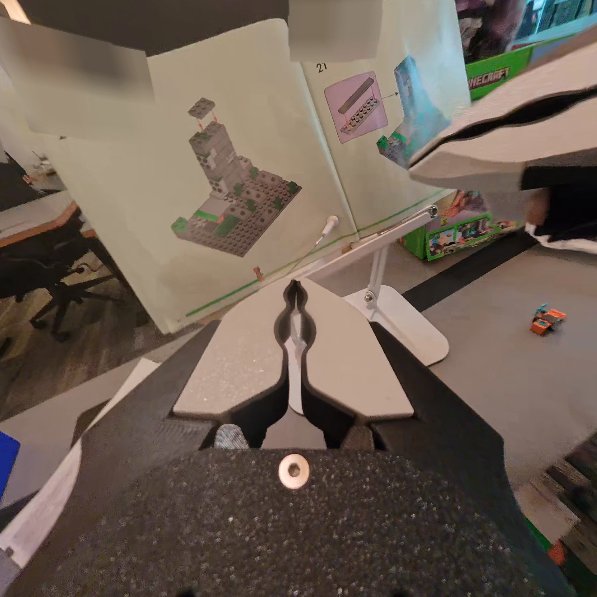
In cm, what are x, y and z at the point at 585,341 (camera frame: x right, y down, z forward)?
(34.4, 5.2, 30.0)

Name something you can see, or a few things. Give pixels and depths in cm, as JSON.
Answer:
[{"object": "white stand", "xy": [397, 310], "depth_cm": 39.3}, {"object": "black office chair", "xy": [35, 258], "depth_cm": 119.5}, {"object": "open instruction booklet", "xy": [258, 145], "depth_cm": 20.0}, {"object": "grey table", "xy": [504, 387], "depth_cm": 28.3}, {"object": "green set box", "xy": [458, 232], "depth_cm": 44.0}]

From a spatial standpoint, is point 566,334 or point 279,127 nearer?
point 279,127

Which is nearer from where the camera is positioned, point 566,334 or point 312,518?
point 312,518

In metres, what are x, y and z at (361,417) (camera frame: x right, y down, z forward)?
(0.016, 0.030, 0.063)

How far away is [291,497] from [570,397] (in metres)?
0.365

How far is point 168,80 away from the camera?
17.4cm

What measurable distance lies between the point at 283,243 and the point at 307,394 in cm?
17.1

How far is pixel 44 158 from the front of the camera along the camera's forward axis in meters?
3.049

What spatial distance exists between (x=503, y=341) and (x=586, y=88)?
0.976 feet

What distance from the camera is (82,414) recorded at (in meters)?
0.377

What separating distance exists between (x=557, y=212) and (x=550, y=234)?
11 millimetres

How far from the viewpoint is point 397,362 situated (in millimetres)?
79

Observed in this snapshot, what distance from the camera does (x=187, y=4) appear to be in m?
0.171

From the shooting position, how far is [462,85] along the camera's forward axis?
265 millimetres

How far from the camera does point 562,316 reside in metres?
0.322

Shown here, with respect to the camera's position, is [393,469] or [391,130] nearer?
[393,469]

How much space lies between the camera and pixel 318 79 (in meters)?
0.205
